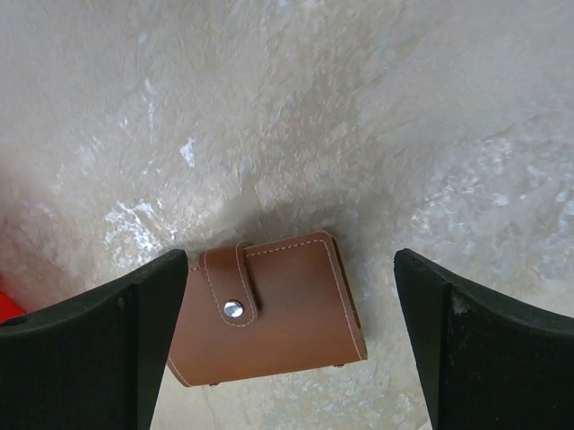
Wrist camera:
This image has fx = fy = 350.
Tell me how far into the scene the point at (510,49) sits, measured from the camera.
That's 5.5 in.
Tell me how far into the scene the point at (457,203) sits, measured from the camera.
That's 6.4 in.
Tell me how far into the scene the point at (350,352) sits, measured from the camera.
That's 6.9 in.
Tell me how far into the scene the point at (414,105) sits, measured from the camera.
That's 5.9 in.
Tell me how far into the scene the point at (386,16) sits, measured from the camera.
That's 5.5 in.
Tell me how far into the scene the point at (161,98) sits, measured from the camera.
That's 6.2 in.
